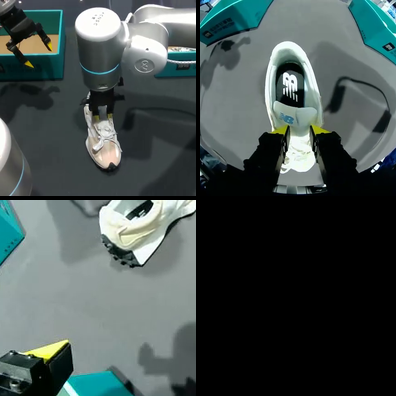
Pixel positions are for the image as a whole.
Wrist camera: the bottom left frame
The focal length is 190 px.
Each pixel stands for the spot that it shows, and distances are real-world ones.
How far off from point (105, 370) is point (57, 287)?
7.49 inches

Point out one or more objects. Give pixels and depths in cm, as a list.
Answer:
- shoe (166,207): 28.6 cm

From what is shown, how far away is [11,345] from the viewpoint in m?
0.411

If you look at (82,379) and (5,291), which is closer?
(82,379)

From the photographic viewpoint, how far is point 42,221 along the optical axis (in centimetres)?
49.1

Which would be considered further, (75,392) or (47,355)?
(75,392)

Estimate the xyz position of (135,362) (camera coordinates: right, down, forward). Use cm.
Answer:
(5.5, 10.5, 29.8)

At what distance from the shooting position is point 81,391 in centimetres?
18.7

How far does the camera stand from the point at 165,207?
0.937ft

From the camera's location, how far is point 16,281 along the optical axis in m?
0.458

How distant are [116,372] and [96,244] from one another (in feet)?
0.825

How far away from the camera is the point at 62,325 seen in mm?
370

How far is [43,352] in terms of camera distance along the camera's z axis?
102 mm

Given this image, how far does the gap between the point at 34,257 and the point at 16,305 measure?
0.124 m

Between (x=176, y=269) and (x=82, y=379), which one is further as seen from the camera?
(x=176, y=269)

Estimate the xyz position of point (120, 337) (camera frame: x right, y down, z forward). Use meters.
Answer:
(0.035, 0.067, 0.319)

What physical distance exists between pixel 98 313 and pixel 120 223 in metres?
0.158

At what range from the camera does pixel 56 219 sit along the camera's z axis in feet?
1.546
